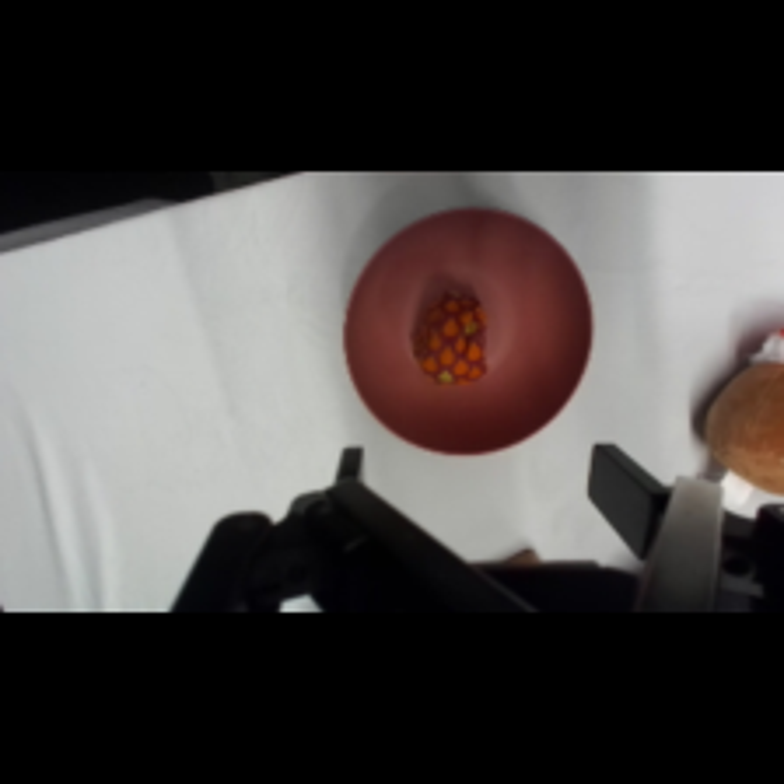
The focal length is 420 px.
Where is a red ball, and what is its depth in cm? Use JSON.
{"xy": [453, 337], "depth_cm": 29.9}
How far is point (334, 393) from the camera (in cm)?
37.0
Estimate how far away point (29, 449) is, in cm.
39.5
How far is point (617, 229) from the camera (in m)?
0.327
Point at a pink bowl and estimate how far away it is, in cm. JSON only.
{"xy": [390, 358], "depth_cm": 34.7}
